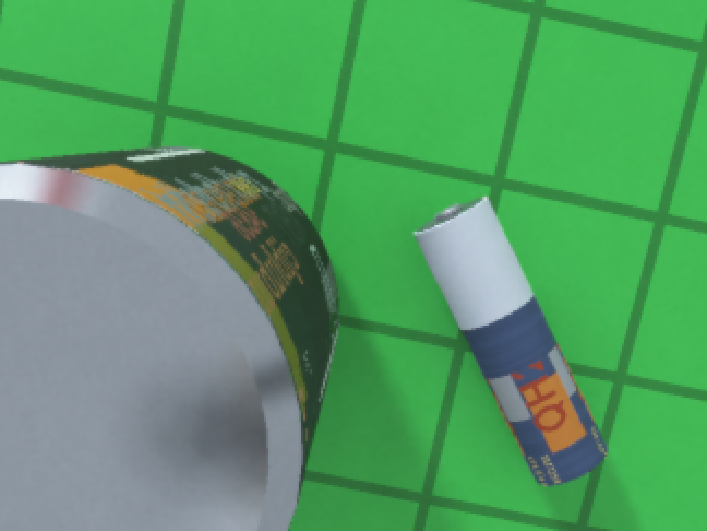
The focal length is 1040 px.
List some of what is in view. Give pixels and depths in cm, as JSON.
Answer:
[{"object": "battery", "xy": [511, 341], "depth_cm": 22.5}, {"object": "can", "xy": [42, 414], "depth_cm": 13.6}]

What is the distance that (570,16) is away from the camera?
23.4cm

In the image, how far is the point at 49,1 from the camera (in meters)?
0.237

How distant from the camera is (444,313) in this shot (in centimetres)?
24.3

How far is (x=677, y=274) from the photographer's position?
24.0cm
